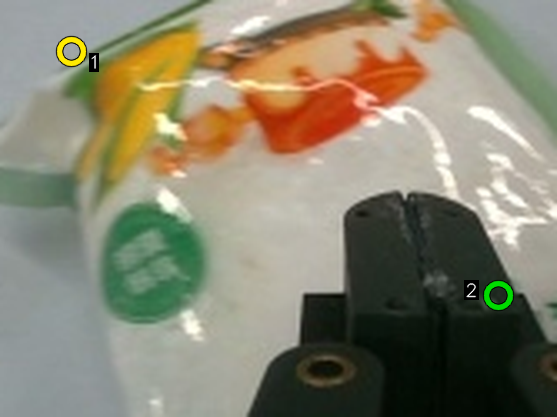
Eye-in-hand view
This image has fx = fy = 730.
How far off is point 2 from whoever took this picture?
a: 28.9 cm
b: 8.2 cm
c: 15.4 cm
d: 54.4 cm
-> b
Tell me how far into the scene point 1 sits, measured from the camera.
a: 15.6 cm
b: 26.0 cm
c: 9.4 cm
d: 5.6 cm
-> b
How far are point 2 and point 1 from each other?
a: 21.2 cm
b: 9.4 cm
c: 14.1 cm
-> a
